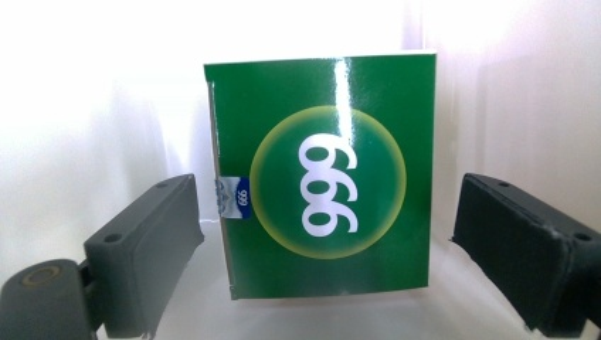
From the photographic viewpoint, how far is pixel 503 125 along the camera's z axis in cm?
17.8

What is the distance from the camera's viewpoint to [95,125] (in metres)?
0.185

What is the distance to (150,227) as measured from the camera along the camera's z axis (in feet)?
0.229

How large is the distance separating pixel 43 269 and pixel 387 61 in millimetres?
99

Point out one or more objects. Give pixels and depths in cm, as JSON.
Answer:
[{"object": "green box", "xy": [322, 184], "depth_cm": 10.1}]

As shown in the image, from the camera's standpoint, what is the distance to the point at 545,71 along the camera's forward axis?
0.170 m

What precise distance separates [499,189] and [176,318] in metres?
0.213

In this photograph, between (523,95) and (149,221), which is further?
(523,95)

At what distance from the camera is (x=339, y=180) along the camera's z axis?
101 mm

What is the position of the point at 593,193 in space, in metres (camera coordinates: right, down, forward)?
(0.178, 0.014, 0.186)

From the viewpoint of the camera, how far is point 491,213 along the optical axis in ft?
0.264

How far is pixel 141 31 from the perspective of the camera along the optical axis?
17.1 cm

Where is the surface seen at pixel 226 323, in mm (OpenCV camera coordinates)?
(-51, 106, 211)

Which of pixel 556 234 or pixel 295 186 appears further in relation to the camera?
pixel 295 186

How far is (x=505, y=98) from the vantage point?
0.174 metres

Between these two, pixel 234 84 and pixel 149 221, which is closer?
pixel 149 221

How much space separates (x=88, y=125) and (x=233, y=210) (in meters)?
0.139

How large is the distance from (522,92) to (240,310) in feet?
0.722
